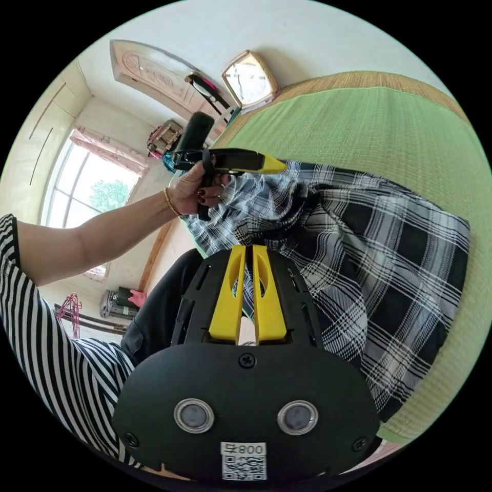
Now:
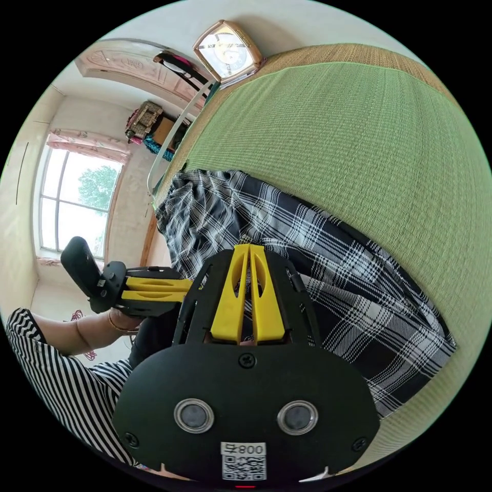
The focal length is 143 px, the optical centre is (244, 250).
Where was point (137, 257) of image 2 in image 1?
[139, 269]
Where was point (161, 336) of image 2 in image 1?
[169, 307]
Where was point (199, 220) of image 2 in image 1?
[228, 198]
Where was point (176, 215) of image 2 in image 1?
hidden
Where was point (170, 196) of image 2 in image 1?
hidden
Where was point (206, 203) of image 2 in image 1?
[236, 184]
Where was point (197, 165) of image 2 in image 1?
hidden
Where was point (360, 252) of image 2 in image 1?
[362, 178]
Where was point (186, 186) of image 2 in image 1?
hidden
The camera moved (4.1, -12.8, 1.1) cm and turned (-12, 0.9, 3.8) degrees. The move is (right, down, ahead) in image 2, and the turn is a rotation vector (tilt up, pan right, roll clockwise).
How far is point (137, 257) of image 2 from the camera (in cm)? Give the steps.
Match in image 1: (139, 269)
Lens distortion: too large to triangulate
Depth ≈ 266.8 cm
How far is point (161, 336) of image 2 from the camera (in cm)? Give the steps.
Match in image 1: (169, 307)
Lens distortion: too large to triangulate
Depth ≈ 26.3 cm
